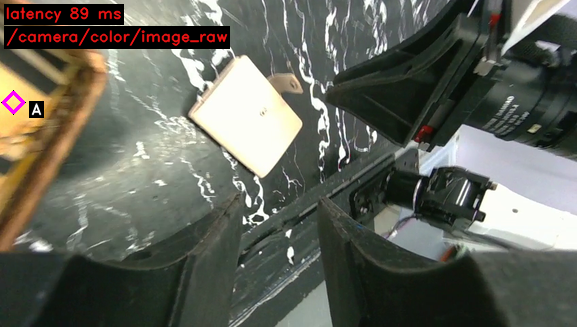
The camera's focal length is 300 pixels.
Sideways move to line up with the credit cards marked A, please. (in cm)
It comes to 16.4 cm to the left.
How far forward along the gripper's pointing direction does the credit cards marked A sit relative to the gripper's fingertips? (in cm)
6.3 cm.
